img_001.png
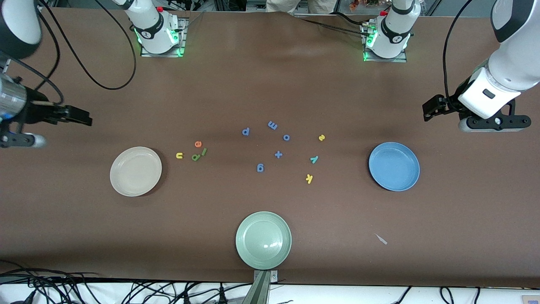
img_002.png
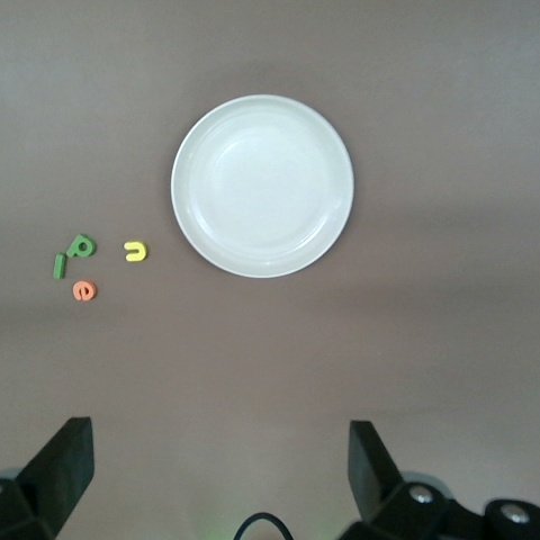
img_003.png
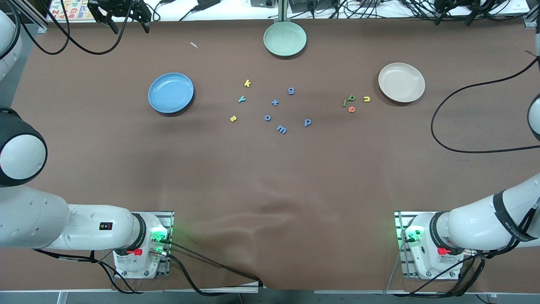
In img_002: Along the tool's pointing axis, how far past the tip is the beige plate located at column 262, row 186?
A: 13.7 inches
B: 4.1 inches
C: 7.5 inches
A
